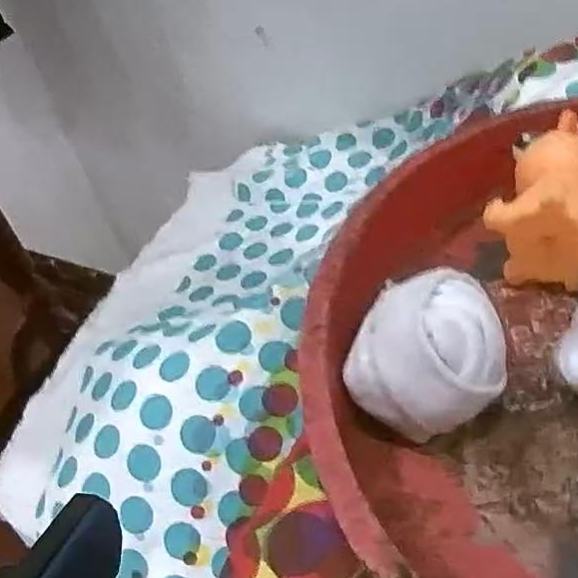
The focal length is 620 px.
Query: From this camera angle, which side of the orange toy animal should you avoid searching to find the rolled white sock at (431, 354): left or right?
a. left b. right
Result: b
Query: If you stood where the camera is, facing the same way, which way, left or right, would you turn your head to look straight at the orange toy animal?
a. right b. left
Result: a
